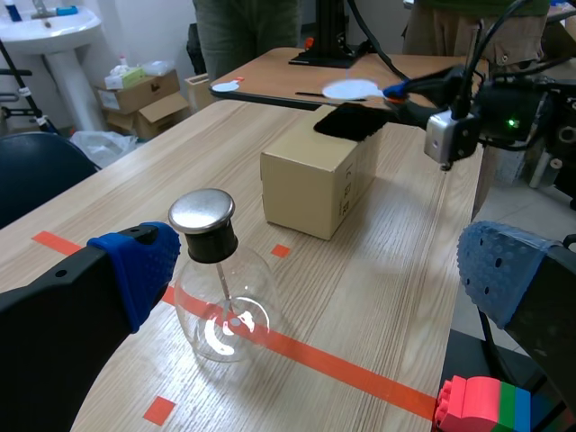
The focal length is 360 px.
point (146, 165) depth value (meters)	0.621
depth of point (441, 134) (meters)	0.323
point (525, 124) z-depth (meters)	0.335
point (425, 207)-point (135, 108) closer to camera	point (425, 207)
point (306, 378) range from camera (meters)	0.315
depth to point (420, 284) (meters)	0.391
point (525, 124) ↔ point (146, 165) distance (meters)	0.558
